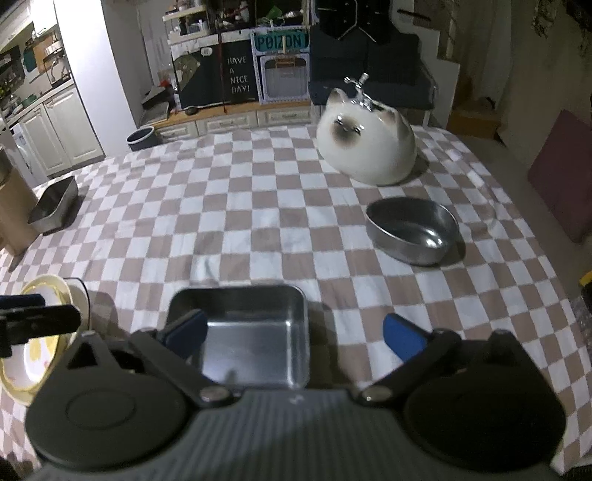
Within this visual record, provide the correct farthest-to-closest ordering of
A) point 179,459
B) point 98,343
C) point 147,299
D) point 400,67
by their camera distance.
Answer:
point 400,67, point 147,299, point 98,343, point 179,459

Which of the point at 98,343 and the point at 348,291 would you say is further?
the point at 348,291

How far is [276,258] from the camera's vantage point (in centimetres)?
33.9

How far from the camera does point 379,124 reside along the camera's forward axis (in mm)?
360

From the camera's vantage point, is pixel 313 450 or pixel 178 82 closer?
pixel 313 450

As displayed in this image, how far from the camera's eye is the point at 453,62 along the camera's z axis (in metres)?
1.513

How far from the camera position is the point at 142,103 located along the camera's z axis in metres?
1.845

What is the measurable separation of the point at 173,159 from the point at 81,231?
23.4cm

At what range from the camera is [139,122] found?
1.867 m

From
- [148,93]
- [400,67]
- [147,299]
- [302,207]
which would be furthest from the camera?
[148,93]

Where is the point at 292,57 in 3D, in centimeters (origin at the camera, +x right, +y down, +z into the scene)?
(-2.8, -134.8, 155.9)

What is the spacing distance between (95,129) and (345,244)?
2.531m

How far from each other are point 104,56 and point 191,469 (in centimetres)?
241.1

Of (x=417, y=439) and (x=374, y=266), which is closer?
(x=417, y=439)

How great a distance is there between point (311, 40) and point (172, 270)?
1.810 m

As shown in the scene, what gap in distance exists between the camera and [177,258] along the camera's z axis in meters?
0.345

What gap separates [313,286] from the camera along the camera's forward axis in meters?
0.312

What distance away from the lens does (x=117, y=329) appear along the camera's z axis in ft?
0.914

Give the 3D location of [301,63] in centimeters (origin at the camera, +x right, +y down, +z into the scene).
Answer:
(3.2, -132.2, 160.3)

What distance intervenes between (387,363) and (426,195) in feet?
0.913

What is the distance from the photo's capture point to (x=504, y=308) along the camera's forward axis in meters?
0.275

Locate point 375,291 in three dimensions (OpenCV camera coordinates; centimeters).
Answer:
(9.0, 4.4, 30.5)

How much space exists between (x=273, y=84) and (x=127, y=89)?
119.0 centimetres
